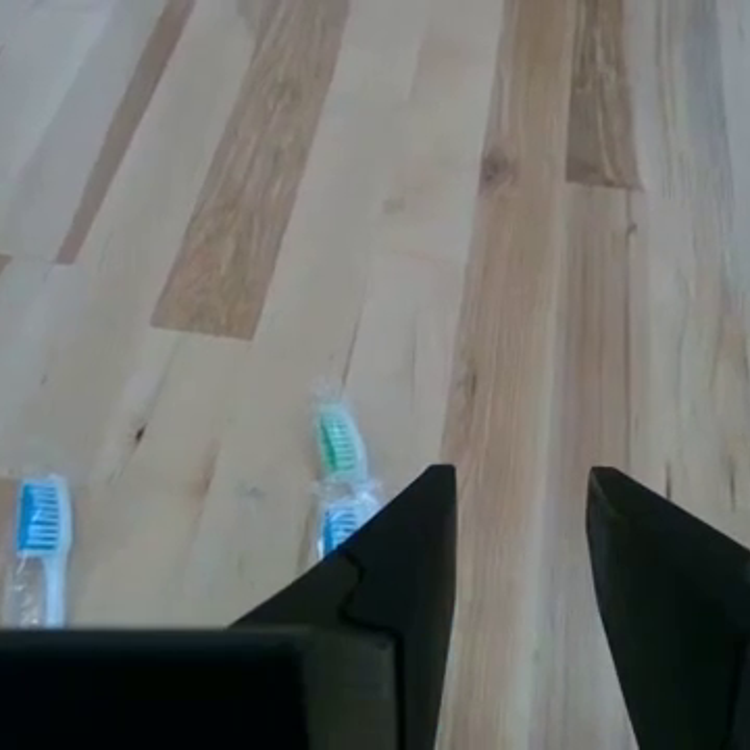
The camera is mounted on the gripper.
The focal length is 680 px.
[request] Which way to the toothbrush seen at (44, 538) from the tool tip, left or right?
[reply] left
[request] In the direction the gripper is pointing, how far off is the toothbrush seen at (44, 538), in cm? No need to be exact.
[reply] 11
